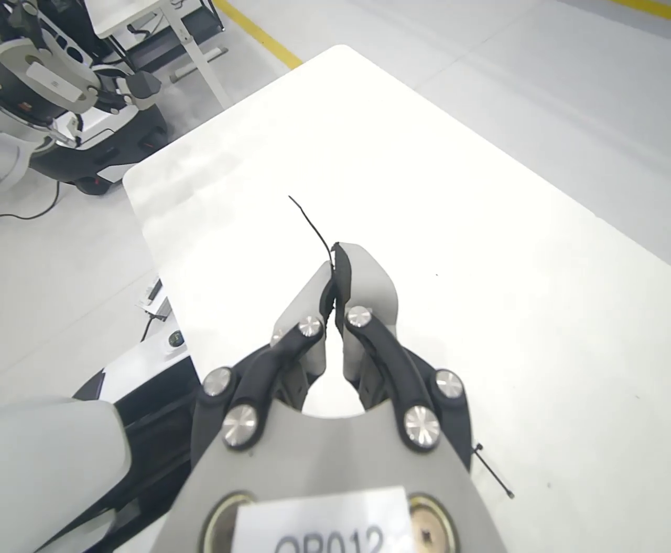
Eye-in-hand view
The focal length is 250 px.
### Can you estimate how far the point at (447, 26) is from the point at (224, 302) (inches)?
It's about 75.6 inches.

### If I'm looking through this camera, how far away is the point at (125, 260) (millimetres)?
The point at (125, 260) sits about 1272 millimetres away.

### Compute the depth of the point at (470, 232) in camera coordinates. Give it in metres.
Approximately 0.343 metres.

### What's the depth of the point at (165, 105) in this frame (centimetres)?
I'd estimate 156.0 centimetres.

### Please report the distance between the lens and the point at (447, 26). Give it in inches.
Maybe 53.5 inches.

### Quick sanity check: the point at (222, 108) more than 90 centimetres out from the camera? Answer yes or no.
yes

